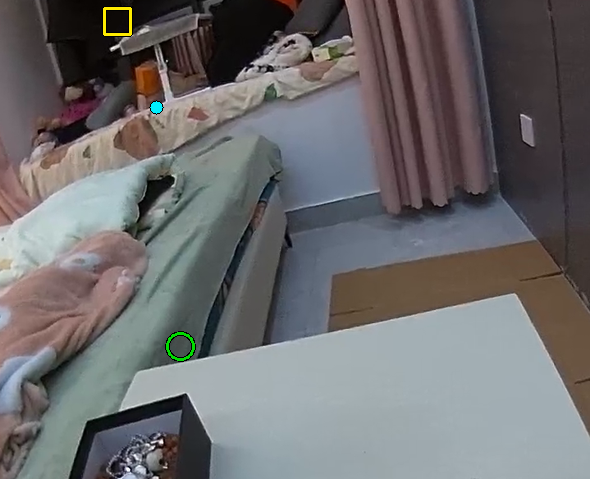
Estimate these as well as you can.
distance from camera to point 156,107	1.98 meters.
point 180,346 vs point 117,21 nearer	Point 180,346.
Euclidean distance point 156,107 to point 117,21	0.92 meters.
